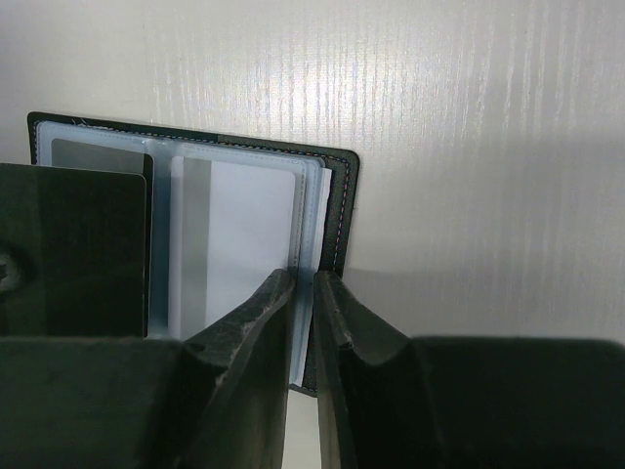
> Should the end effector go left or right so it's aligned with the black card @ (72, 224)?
left
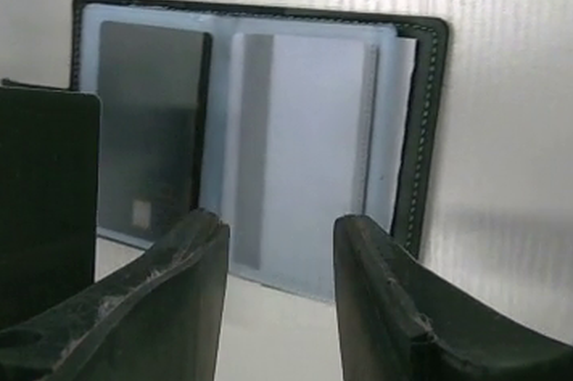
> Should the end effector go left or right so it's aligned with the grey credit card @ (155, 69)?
left
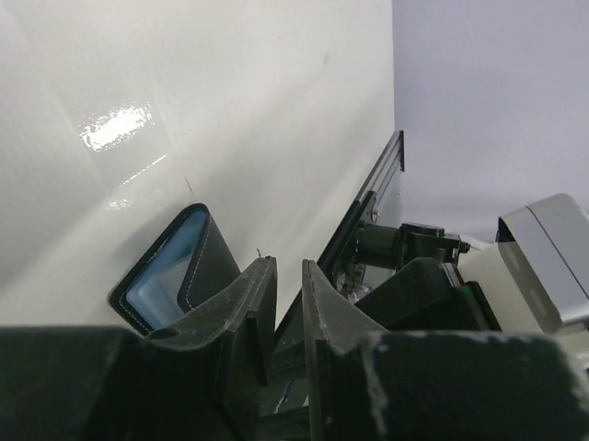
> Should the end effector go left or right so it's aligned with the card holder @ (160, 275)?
left
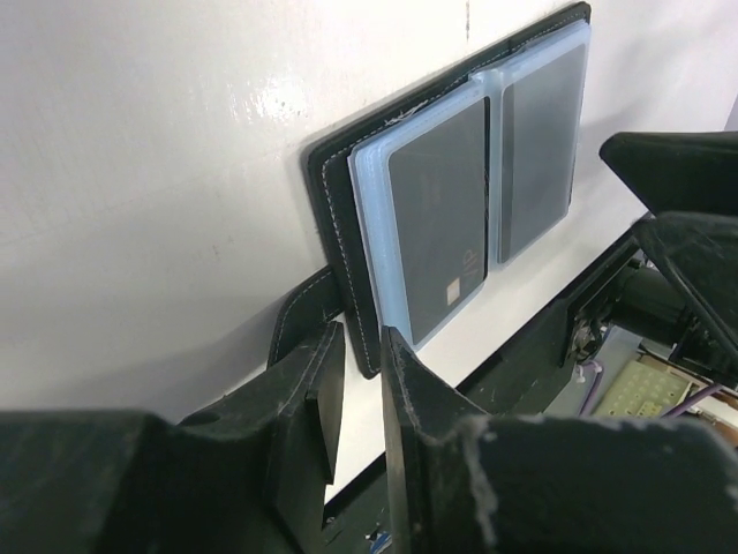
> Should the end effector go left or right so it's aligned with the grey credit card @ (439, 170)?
right
